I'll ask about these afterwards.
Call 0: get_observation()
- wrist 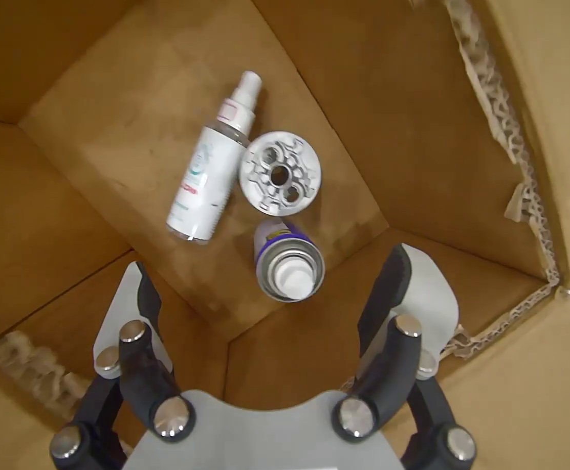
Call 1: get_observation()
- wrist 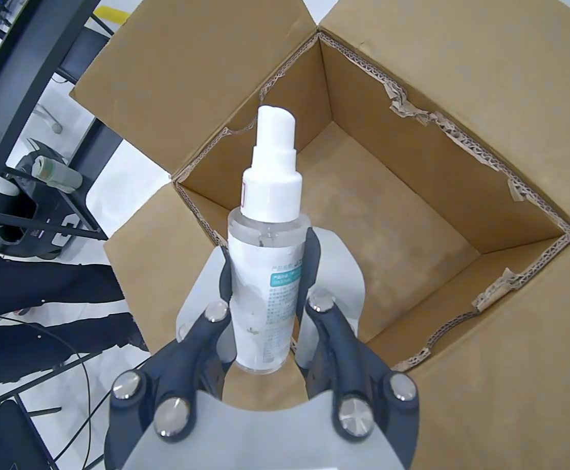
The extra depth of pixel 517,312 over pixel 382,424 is 0.110 m.
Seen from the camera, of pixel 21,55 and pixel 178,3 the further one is pixel 21,55.
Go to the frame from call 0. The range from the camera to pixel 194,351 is 0.221 m.
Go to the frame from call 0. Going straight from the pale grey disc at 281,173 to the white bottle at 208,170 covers 0.065 m.
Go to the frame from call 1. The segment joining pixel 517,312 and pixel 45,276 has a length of 1.067 m.
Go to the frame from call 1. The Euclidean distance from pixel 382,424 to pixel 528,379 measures 0.175 m.
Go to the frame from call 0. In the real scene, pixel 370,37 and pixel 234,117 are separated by 0.119 m, point to point.
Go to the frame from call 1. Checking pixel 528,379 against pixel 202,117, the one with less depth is pixel 528,379.
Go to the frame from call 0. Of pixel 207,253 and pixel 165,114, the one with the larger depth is pixel 207,253.
